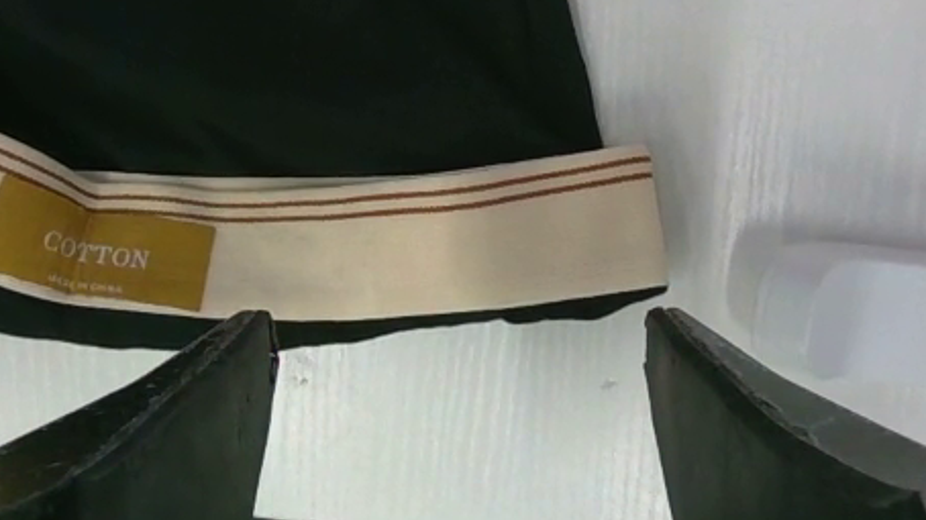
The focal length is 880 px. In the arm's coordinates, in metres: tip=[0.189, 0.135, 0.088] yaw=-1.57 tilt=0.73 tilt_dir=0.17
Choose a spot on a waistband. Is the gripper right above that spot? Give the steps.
Waistband: at (525, 233)
Spot straight below the gripper: (498, 247)
Gap right in the image ≈ 0.006 m
Gap up in the image ≈ 0.004 m
Image right, in the arm's axes = (cos(yaw), sin(yaw)) = (cos(-1.57), sin(-1.57)) = (0.001, -1.000)
Image up, in the arm's axes = (-sin(yaw), cos(yaw)) = (1.000, 0.001)
Move = gap right × image right + gap up × image up = 0.006 × (0.001, -1.000) + 0.004 × (1.000, 0.001) = (0.004, -0.006) m
New position = tip + move = (0.189, 0.135) + (0.004, -0.006) = (0.193, 0.129) m
Distance to move = √(0.004² + (-0.006)²) = 0.007 m
Lined up (within 0.02 m)? 0.007 < 0.02, so yes
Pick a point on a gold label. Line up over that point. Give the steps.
Gold label: at (92, 253)
Spot straight below the gripper: (498, 247)
Gap right in the image ≈ -0.103 m
Gap up in the image ≈ -0.003 m
Image right, in the arm's axes = (cos(yaw), sin(yaw)) = (cos(-1.57), sin(-1.57)) = (0.001, -1.000)
Image up, in the arm's axes = (-sin(yaw), cos(yaw)) = (1.000, 0.001)
Move = gap right × image right + gap up × image up = -0.103 × (0.001, -1.000) + (-0.003) × (1.000, 0.001) = (-0.003, 0.103) m
New position = tip + move = (0.189, 0.135) + (-0.003, 0.103) = (0.186, 0.238) m
Distance to move = √((-0.003)² + 0.103²) = 0.103 m
Lined up to begin with (within 0.02 m)? 0.103 ≥ 0.02, so no
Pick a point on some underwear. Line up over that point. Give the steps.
Underwear: at (117, 78)
Spot straight below the gripper: (498, 247)
Gap right in the image ≈ -0.103 m
Gap up in the image ≈ 0.041 m
Image right, in the arm's axes = (cos(yaw), sin(yaw)) = (cos(-1.57), sin(-1.57)) = (0.001, -1.000)
Image up, in the arm's axes = (-sin(yaw), cos(yaw)) = (1.000, 0.001)
Move = gap right × image right + gap up × image up = -0.103 × (0.001, -1.000) + 0.041 × (1.000, 0.001) = (0.041, 0.103) m
New position = tip + move = (0.189, 0.135) + (0.041, 0.103) = (0.230, 0.238) m
Distance to move = √(0.041² + 0.103²) = 0.111 m
Lined up to begin with (within 0.02 m)? 0.111 ≥ 0.02, so no
